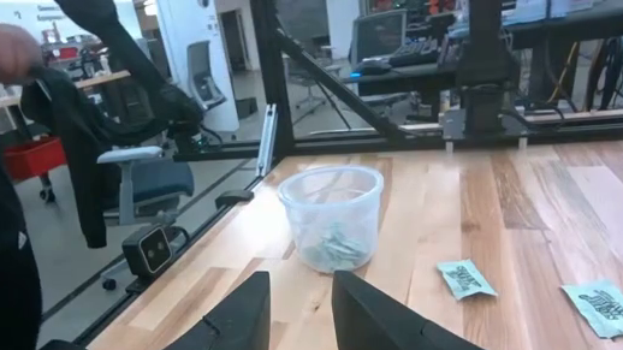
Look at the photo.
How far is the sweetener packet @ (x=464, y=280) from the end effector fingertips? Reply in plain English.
The sweetener packet @ (x=464, y=280) sits 11.5 in from the gripper's fingertips.

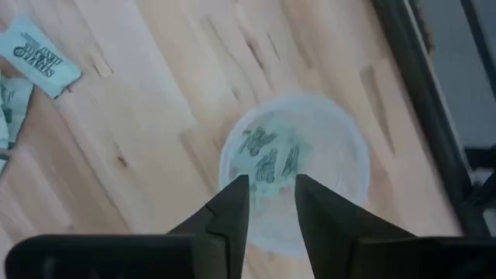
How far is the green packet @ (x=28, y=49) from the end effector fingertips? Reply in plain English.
The green packet @ (x=28, y=49) sits 9.1 in from the gripper's fingertips.

